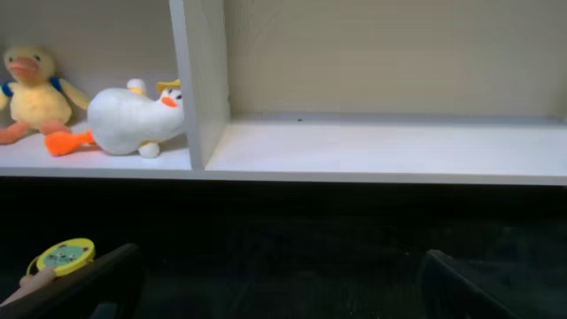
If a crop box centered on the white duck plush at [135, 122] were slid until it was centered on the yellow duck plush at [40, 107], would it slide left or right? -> Left.
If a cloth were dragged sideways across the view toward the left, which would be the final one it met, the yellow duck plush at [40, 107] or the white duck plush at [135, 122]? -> The yellow duck plush.
